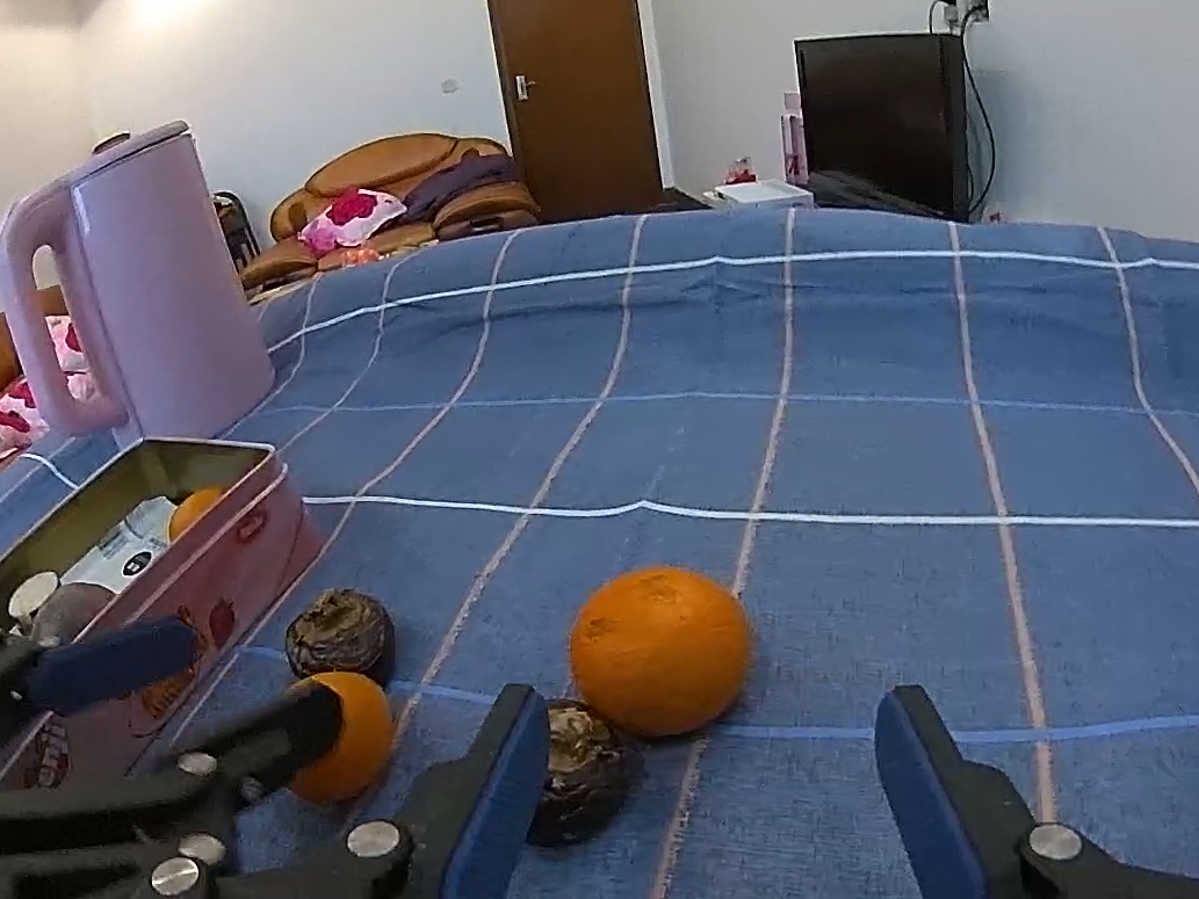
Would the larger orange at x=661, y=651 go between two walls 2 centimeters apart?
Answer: No
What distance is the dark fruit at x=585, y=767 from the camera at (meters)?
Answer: Around 0.154 meters.
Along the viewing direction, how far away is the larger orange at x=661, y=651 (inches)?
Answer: The camera is 6.5 inches from the larger orange at x=661, y=651.
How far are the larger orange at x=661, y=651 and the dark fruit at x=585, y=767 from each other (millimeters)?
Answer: Estimated: 33 millimeters.
